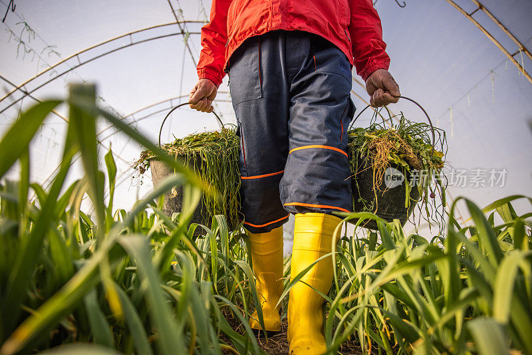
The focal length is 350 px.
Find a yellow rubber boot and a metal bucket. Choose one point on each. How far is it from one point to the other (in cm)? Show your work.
Yellow rubber boot: at (268, 276), depth ≈ 110.6 cm
Metal bucket: at (177, 191), depth ≈ 114.9 cm
Gap in the image plane ≈ 39.6 cm
Depth gap = 114.9 - 110.6 = 4.3 cm
Total distance = √(gap in the image plane² + depth gap²) = √(39.6² + 4.3²) = 39.8 cm
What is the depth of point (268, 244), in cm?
110.1
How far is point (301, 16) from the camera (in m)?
1.014
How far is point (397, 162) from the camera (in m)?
1.055
